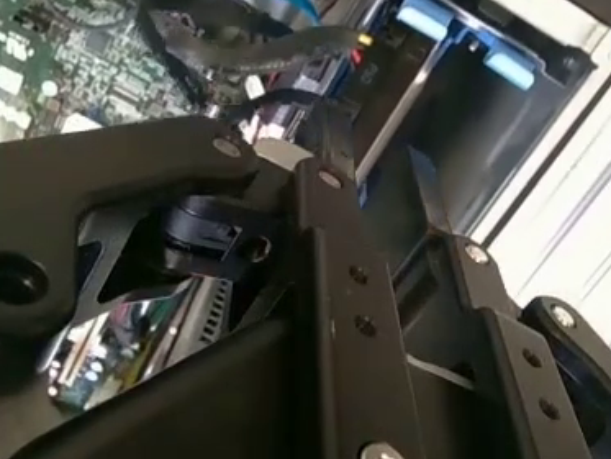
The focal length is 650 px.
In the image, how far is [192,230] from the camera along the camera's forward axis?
0.334 ft

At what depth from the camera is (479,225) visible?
0.217 m

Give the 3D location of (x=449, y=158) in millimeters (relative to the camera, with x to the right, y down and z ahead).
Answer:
(64, -32, 283)

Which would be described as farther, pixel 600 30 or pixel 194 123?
pixel 600 30

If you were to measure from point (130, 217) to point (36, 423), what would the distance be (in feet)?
0.110

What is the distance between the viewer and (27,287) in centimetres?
7.0

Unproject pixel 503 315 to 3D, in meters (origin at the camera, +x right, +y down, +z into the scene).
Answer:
(0.030, 0.013, 0.096)

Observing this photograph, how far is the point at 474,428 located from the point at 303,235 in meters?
0.036

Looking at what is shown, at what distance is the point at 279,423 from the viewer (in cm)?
7.2

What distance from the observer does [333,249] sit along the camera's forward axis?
93 mm

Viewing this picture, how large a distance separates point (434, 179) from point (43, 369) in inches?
3.69

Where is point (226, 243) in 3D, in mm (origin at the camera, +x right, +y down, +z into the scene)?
(-12, 2, 104)

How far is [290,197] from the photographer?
4.29 inches

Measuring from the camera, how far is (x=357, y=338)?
0.256 ft

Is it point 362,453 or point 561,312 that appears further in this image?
point 561,312

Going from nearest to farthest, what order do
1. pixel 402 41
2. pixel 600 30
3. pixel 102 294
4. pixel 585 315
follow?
pixel 102 294 < pixel 600 30 < pixel 402 41 < pixel 585 315

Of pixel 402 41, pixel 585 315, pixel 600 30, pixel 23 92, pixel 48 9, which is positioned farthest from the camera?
pixel 585 315

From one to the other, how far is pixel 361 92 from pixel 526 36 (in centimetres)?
5.7

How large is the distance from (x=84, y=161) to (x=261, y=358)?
0.118 ft

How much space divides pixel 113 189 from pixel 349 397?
43mm

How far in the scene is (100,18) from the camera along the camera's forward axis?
34.3 cm

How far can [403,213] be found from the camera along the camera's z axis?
132mm

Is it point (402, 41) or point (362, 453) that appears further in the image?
point (402, 41)
